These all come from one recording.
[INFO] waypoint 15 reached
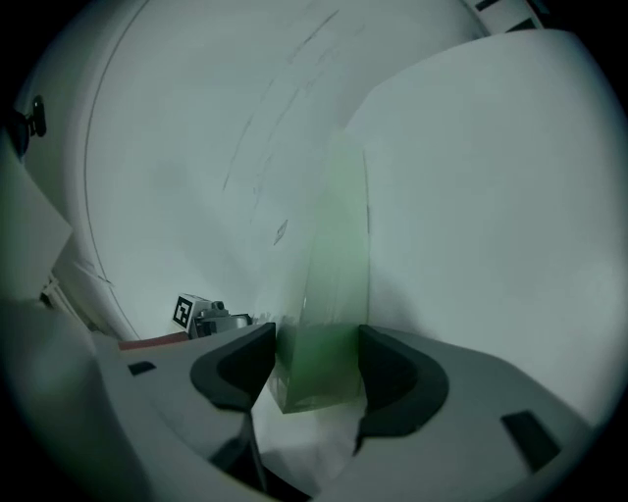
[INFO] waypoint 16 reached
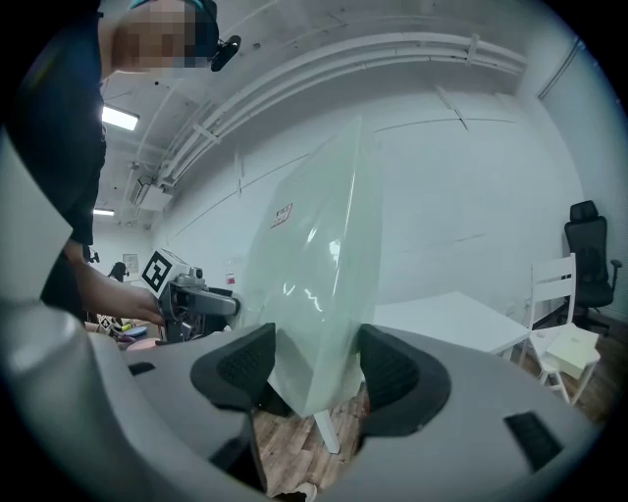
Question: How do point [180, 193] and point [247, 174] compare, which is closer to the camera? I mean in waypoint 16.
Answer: point [247, 174]

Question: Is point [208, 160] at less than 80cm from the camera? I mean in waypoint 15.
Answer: yes

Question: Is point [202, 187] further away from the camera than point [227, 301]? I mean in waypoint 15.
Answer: no

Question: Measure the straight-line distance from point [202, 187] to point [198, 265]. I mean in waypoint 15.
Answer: about 46.6cm

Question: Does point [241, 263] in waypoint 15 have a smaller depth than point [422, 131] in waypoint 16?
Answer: yes

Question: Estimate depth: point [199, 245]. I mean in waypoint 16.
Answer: about 198.8cm

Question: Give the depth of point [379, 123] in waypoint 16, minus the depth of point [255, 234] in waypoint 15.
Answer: 34.4cm

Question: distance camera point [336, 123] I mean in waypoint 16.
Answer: about 121.9cm

